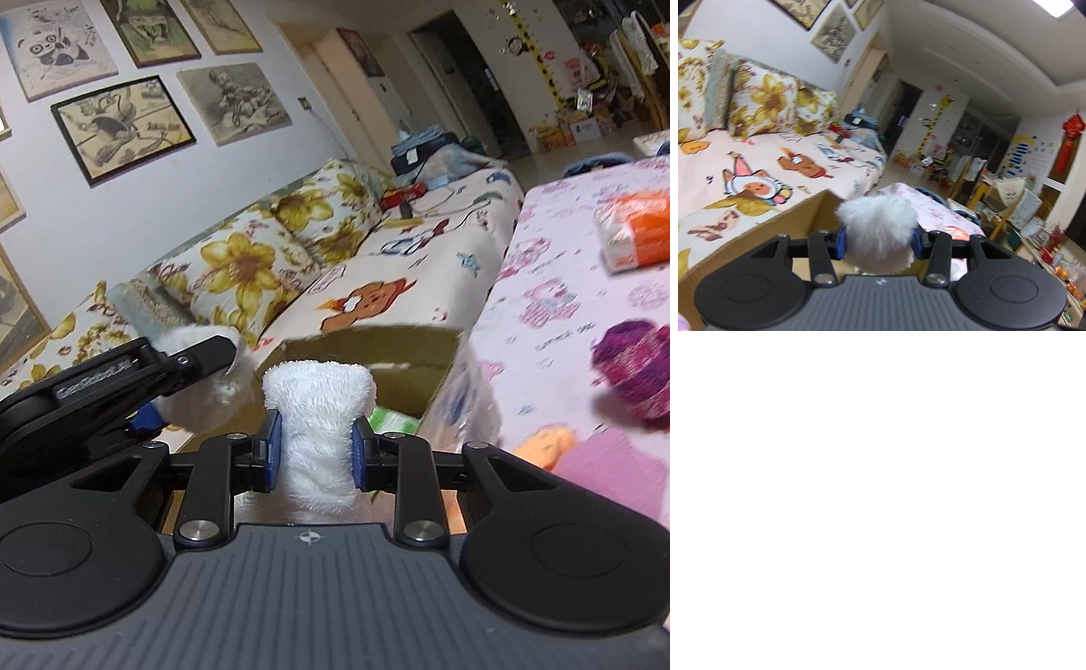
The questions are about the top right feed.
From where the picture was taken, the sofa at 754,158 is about 64.6 cm away.
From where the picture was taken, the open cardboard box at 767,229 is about 17.4 cm away.
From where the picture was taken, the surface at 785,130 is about 102.9 cm away.
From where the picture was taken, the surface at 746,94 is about 62.7 cm away.
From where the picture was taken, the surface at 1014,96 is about 235.8 cm away.
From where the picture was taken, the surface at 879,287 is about 5.6 cm away.
